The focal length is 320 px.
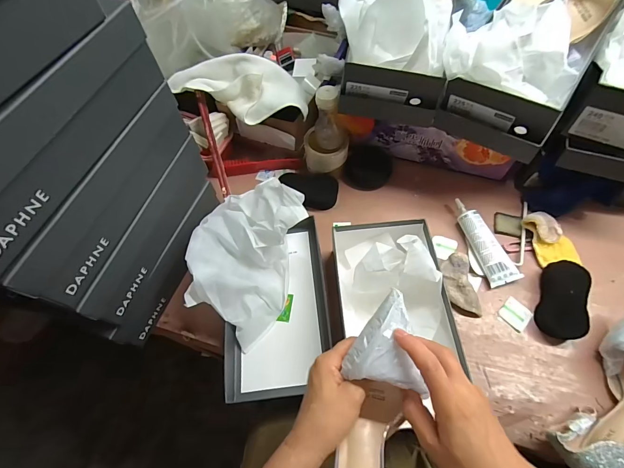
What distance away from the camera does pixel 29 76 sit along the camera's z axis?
0.928 ft

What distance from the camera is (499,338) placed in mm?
524

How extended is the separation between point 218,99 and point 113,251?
39.2 cm

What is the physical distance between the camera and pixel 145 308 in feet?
1.71

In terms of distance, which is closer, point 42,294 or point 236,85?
point 42,294

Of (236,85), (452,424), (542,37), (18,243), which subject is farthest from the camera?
(236,85)

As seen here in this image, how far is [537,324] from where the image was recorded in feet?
1.75

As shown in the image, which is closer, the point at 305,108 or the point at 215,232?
the point at 215,232

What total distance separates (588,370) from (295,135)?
2.084 feet

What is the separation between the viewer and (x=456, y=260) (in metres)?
0.57

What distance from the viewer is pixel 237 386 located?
1.677 feet

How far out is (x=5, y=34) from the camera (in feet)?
0.85

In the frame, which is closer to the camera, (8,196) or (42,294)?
(8,196)

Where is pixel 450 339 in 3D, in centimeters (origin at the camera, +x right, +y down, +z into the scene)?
(19.9, 15.1, 46.1)

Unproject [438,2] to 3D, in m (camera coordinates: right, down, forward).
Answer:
(0.202, -0.371, 0.515)

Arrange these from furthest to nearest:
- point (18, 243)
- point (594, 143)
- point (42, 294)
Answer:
1. point (594, 143)
2. point (42, 294)
3. point (18, 243)

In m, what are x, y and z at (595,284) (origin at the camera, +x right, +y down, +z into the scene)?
(0.499, 0.090, 0.566)

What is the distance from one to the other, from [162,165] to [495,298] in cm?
57.9

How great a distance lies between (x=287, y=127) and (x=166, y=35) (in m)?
0.27

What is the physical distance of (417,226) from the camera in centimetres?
55.7

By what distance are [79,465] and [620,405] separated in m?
1.43

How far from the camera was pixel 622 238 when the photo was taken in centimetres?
58.8

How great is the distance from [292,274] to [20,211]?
0.39 m
